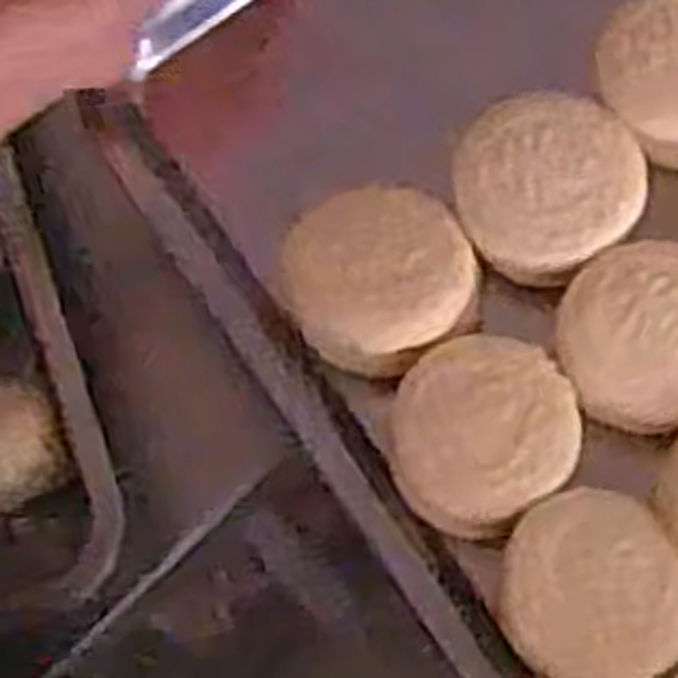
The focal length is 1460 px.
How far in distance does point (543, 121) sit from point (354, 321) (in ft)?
0.35

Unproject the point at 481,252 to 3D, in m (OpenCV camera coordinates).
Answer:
(0.054, -0.033, 0.555)

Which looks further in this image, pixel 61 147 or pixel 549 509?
pixel 61 147

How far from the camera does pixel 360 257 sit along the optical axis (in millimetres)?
552

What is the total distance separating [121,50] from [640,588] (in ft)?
0.89

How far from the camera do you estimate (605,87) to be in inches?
21.79

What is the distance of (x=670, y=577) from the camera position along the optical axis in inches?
19.74

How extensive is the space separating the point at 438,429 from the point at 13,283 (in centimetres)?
20.4

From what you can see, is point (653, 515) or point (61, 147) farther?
point (61, 147)

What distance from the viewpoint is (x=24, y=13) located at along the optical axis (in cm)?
53.4

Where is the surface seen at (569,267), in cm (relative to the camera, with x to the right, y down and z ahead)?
(8.6, -2.7, 54.1)

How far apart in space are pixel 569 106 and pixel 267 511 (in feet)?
0.68

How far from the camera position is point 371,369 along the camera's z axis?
0.55 meters

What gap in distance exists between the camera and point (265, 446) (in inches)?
24.36

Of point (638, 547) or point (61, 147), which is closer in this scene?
point (638, 547)

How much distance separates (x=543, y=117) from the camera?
0.56 m

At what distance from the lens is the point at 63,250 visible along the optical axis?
62.8 cm

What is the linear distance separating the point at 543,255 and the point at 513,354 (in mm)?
41

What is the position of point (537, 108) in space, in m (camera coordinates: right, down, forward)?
(0.076, -0.088, 0.561)

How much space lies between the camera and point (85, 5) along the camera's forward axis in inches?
21.22

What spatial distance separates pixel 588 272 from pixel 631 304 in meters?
0.02
